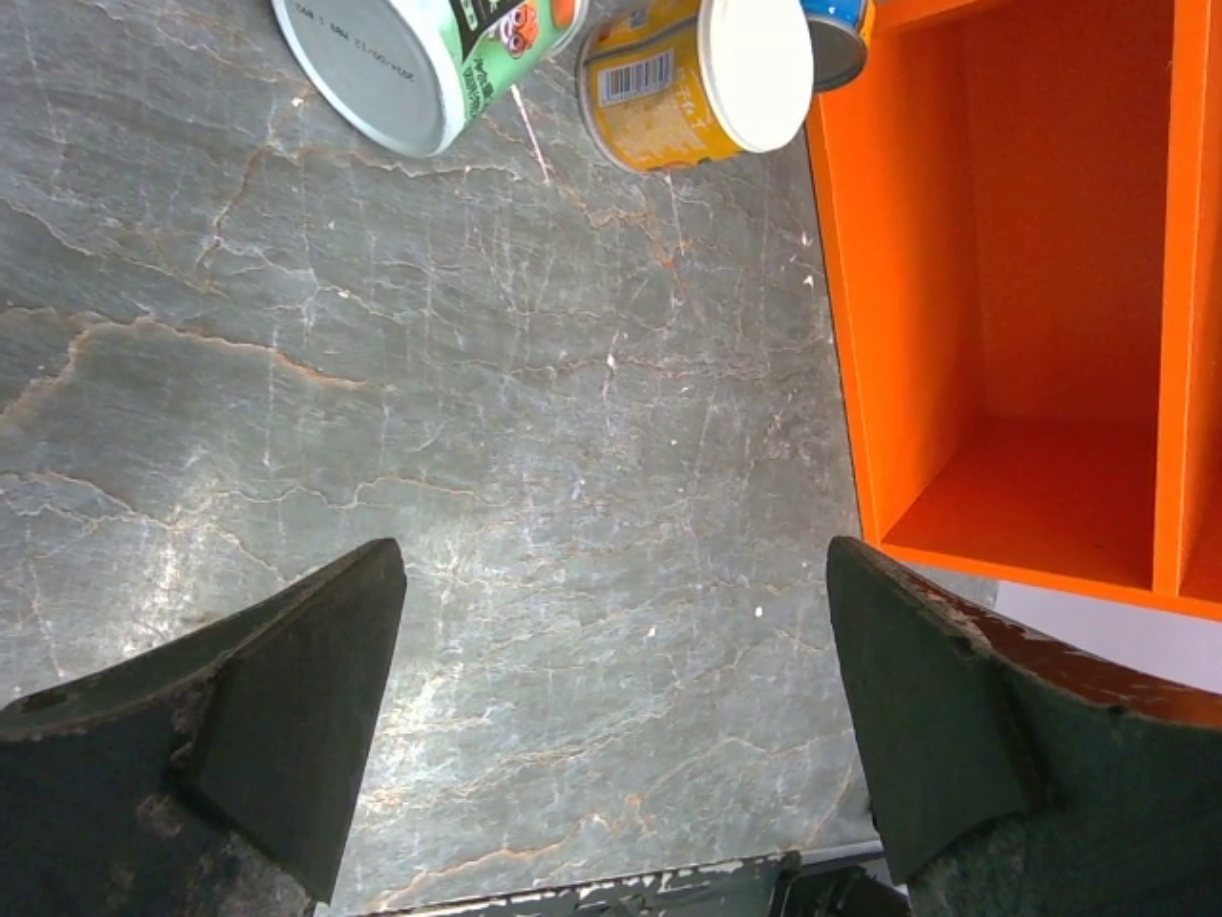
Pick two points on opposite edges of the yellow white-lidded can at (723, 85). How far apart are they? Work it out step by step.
Actual span ≈ 9.4 cm
Edge pixels: (579, 85), (810, 85)
Apparent span = 810 - 579 = 231 px
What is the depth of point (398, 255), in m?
0.258
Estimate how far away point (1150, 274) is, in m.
0.541
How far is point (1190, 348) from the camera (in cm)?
35.7
